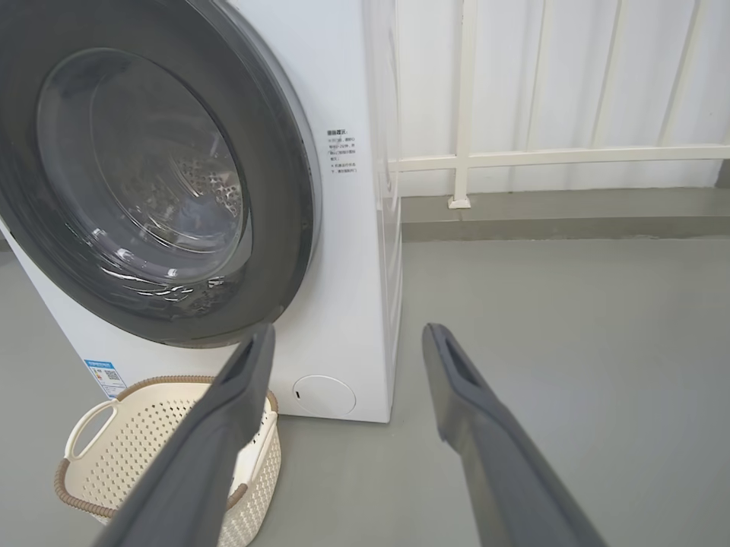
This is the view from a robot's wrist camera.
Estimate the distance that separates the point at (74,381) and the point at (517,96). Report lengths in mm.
1334 millimeters

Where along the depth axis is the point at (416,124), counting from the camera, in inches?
43.8 inches

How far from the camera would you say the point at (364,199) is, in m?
0.405 meters

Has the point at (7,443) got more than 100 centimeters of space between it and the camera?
No

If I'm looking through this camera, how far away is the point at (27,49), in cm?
34.5 centimeters

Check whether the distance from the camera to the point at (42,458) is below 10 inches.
No

